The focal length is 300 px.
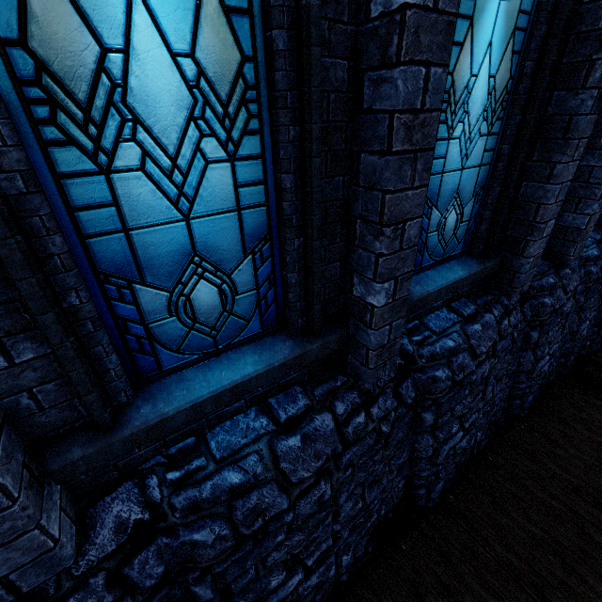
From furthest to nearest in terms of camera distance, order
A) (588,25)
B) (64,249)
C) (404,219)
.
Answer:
1. (588,25)
2. (404,219)
3. (64,249)

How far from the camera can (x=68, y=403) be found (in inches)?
75.2

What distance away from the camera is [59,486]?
2064mm

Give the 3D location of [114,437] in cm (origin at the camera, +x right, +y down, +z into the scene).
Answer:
(-125, 92, 201)

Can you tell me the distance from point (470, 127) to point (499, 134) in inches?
24.1

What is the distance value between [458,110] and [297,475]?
3766 mm

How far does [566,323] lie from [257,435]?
22.4 feet

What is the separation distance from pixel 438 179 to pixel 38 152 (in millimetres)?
3259

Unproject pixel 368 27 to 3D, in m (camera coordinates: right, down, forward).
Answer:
(0.42, -1.71, 1.89)

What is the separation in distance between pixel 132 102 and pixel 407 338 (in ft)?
11.6

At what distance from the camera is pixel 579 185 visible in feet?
16.4

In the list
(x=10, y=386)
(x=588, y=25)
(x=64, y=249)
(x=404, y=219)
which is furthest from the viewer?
(x=588, y=25)

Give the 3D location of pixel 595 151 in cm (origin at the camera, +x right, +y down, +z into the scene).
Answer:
(463, -234, 473)

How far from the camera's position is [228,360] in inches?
98.7

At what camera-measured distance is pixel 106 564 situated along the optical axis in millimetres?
2162

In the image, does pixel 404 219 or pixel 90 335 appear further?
pixel 404 219

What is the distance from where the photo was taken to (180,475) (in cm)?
241

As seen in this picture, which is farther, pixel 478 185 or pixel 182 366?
pixel 478 185

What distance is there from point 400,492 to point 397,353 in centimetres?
258

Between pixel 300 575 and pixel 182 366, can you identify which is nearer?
pixel 182 366

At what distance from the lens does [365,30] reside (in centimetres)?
191

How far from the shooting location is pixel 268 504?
262cm

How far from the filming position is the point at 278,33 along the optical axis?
1.71 m
